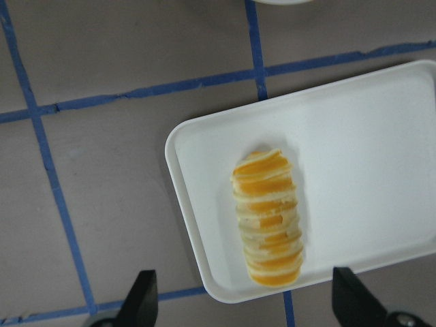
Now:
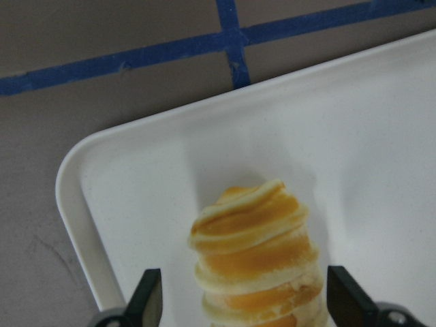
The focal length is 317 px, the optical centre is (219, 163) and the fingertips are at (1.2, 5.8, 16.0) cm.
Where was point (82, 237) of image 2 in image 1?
[174, 174]
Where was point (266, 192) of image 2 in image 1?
[271, 154]
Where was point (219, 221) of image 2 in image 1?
[247, 167]
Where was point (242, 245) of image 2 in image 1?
[258, 179]
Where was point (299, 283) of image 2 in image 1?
[285, 200]
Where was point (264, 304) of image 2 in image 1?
[267, 208]
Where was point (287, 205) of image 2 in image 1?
[281, 161]
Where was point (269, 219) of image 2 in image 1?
[272, 168]
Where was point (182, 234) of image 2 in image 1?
[226, 175]
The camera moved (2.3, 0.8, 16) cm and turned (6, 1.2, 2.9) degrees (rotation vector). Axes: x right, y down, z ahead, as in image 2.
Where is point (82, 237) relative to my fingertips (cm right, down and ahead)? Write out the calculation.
In image 1: (174, 174)
Lens distortion: small
Corrected for the turn = (174, 174) rotated by (-6, -1.2, -2.9) degrees = (168, 210)
Parallax in x = 168 - 82 = 86 px
Pixels from centre = 168 - 219 = -51 px
Depth = (focal length × move right - pixels from centre × move ahead) / parallax = (317 × 2.3 - (-51) × 16) / 86 = (729.1 - (-816)) / 86 = 1545.1 / 86 = 18.0 cm
Right of the camera = (x - centre x) × depth / focal length = (82 - 219) × 18.0 / 317 = -7.8 cm
Down from the camera = (y - centre y) × depth / focal length = (237 - 163) × 18.0 / 317 = 4.2 cm
Offset = (right, down, depth) - fingertips = (-7.8, 4.2, 18.0) - (1.2, 5.8, 16.0) = (-9.0, -1.6, 2.0) cm
Is that point where the fingertips would close? no
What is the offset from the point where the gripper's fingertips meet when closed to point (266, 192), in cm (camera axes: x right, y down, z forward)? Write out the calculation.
In image 1: (271, 154)
Lens distortion: small
Corrected for the turn = (271, 154) rotated by (-6, -1.2, -2.9) degrees = (265, 185)
Parallax in y = 185 - 192 = -7 px, too small to triangulate
Depth by eye ≈ 16.1 cm
Right of the camera = (x - centre x) × depth / focal length = (266 - 219) × 16.1 / 317 = 2.4 cm
Down from the camera = (y - centre y) × depth / focal length = (192 - 163) × 16.1 / 317 = 1.5 cm
Offset = (right, down, depth) - fingertips = (2.4, 1.5, 16.1) - (1.2, 5.8, 16.0) = (1.2, -4.3, 0.1) cm
Is that point where the fingertips would close? no
